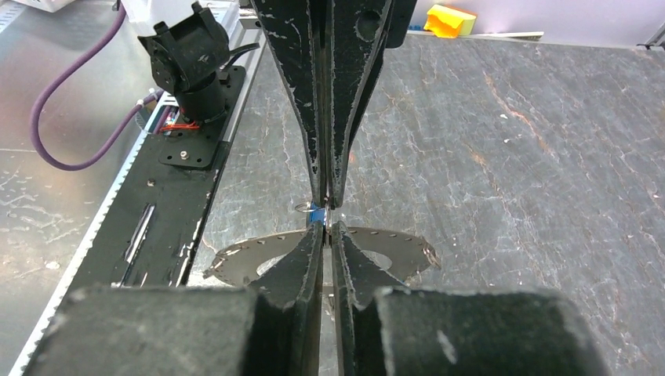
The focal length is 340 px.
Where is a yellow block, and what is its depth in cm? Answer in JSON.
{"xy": [451, 21], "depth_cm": 60.1}
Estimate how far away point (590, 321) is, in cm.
34.1
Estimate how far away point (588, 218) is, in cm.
40.3
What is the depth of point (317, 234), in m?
0.12
